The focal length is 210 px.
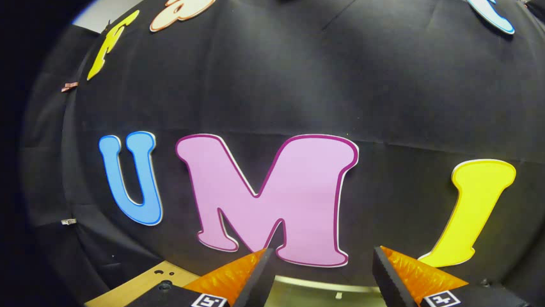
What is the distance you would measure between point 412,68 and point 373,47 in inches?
2.76

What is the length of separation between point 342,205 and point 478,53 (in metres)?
0.40

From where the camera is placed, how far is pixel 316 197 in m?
0.32

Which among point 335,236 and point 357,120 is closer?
point 357,120

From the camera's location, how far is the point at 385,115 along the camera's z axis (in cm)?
25.9

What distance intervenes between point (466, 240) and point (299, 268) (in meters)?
0.36

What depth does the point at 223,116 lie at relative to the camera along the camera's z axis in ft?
1.14

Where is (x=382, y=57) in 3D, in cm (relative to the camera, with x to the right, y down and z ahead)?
(15.3, -16.9, 24.7)

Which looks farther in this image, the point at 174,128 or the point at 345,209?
the point at 174,128

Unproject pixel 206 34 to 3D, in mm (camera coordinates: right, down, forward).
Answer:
(-155, -274, 347)

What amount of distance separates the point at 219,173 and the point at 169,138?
14.9 cm

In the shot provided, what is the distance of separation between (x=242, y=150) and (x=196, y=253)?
38.1cm

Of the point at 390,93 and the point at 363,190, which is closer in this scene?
the point at 390,93

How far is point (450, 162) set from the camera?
0.23 meters

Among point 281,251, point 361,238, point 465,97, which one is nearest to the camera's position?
point 465,97

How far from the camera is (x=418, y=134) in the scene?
24.4cm

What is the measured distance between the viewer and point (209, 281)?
0.09m

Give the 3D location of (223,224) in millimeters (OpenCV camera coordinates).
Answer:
(-108, 162, 399)

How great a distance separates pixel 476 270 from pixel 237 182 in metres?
0.62

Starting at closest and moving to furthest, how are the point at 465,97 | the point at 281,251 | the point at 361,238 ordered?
1. the point at 465,97
2. the point at 361,238
3. the point at 281,251

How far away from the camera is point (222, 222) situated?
398 mm

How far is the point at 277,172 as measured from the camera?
329 millimetres

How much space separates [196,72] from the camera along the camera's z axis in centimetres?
35.9
